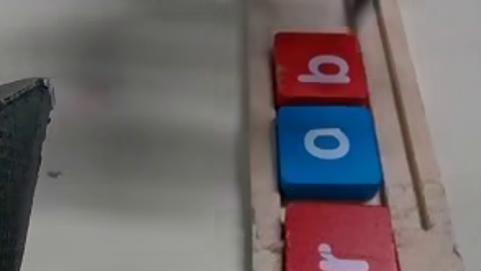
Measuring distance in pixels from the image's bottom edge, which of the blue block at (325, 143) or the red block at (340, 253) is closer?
the red block
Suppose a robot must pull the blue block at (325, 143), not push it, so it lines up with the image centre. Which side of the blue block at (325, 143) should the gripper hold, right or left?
left
